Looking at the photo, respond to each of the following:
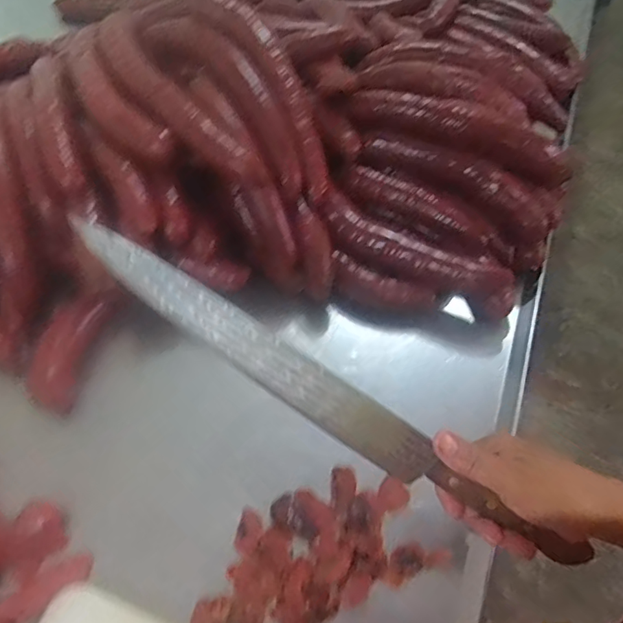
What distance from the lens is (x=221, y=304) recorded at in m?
0.330

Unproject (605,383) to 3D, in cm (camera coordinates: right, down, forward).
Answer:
(89.4, 21.8, 154.5)

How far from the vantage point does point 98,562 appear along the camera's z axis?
445 millimetres

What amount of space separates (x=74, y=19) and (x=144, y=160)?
1.995 feet

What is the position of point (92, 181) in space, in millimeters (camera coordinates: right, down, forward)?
(-223, -132, 516)

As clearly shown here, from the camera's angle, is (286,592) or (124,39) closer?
(286,592)

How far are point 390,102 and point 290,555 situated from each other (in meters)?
0.481

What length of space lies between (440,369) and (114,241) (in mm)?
355

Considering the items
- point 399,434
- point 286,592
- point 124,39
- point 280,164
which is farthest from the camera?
point 124,39

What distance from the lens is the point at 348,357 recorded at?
0.552 metres

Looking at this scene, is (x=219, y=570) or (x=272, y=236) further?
(x=272, y=236)

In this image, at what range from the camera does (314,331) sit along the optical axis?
566 mm

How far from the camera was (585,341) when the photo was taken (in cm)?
160.8

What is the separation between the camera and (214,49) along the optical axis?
549 mm

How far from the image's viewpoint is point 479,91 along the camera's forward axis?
63.1 cm

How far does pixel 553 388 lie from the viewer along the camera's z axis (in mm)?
1515

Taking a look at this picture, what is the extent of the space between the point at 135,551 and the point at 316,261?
12.85 inches

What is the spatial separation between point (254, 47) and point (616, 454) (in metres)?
1.345

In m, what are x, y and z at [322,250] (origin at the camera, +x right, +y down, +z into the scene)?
(0.011, -0.065, 0.542)

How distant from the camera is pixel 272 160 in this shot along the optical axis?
52.1cm

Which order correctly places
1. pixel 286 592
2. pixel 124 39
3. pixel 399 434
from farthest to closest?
pixel 124 39, pixel 286 592, pixel 399 434

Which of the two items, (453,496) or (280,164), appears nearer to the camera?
(453,496)

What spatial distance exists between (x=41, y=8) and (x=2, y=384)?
71.3 centimetres
